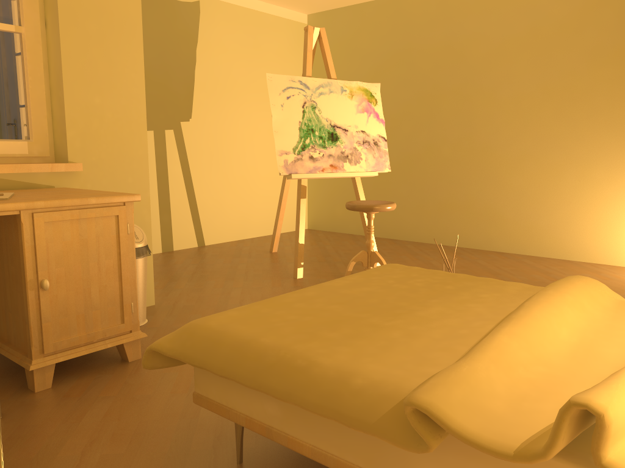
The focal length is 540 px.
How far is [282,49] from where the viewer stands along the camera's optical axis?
18.9 feet

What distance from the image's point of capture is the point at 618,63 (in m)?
4.12

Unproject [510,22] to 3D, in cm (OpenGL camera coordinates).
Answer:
(168, 180, -460)

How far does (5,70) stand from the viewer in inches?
103

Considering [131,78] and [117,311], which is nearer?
[117,311]

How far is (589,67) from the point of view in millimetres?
4249

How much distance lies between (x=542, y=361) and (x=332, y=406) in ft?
1.58

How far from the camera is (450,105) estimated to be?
16.5 feet

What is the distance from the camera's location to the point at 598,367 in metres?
1.20

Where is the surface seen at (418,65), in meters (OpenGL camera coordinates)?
(1.02, 1.62, -5.19)

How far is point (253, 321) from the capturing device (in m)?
1.51

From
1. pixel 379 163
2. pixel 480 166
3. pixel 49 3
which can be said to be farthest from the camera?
pixel 480 166

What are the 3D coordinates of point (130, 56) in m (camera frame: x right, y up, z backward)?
(-0.98, 0.96, -2.92)

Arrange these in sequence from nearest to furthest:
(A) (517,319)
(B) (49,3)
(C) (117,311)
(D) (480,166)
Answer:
(A) (517,319) < (C) (117,311) < (B) (49,3) < (D) (480,166)

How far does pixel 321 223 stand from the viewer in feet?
20.4

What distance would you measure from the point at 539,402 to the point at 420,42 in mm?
4685

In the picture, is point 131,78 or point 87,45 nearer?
point 87,45

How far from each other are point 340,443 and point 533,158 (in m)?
4.00

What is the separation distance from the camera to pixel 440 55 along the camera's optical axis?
5.04 m

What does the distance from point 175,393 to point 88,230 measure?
0.72 meters

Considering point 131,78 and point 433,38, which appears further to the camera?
point 433,38

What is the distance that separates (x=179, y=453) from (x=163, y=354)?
357 mm

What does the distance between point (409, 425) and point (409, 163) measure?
4556mm
